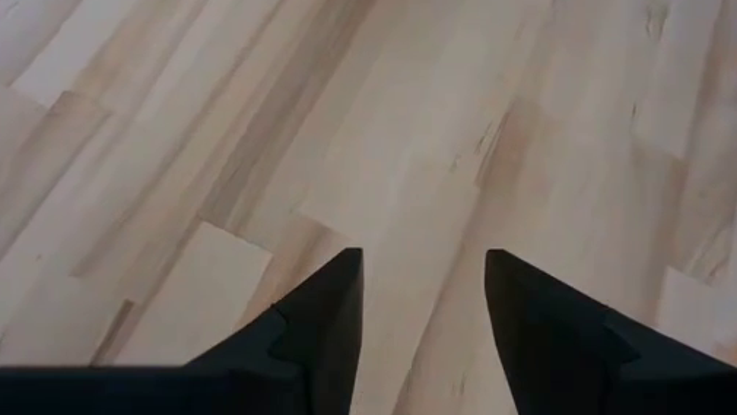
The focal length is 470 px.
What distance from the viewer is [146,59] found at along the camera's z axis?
0.267m

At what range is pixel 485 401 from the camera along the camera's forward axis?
0.260m

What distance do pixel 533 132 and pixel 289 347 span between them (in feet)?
0.921

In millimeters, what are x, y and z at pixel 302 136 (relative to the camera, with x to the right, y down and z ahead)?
(-38, -41, 275)

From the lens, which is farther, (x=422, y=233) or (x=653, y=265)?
(x=653, y=265)

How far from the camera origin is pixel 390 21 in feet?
1.003

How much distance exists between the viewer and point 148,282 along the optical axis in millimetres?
241

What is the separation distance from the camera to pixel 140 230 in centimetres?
24.6

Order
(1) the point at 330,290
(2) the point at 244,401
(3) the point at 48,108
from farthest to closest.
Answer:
1. (3) the point at 48,108
2. (1) the point at 330,290
3. (2) the point at 244,401

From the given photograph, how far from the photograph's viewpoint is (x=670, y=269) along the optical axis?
304mm

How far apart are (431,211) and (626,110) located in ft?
0.563

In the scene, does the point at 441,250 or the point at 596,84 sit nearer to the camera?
the point at 441,250

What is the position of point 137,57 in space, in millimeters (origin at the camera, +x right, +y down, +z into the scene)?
(-129, -84, 267)

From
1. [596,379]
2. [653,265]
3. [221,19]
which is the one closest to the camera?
[596,379]

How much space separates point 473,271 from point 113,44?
241 millimetres

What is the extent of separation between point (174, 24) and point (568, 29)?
26.7 centimetres

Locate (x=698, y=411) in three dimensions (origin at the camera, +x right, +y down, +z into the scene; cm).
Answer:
(3.2, 2.0, 4.4)

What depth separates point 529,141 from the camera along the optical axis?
305mm

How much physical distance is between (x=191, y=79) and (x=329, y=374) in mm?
240

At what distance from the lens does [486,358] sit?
26.6 cm

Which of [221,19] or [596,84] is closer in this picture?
[221,19]

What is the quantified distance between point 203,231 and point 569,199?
224mm

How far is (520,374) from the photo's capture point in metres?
0.089
